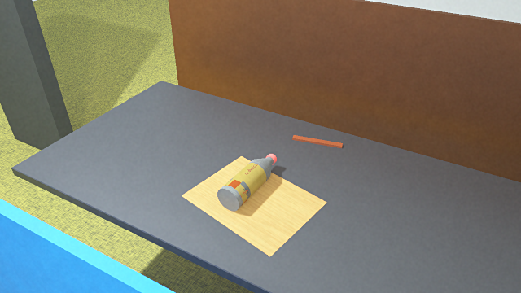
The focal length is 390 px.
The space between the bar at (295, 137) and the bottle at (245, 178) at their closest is 6.4 inches.
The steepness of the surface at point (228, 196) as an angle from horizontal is 89 degrees.
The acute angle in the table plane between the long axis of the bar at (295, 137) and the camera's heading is 74 degrees.
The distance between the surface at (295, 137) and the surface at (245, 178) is 12.8 inches.
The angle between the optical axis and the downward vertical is 55 degrees.
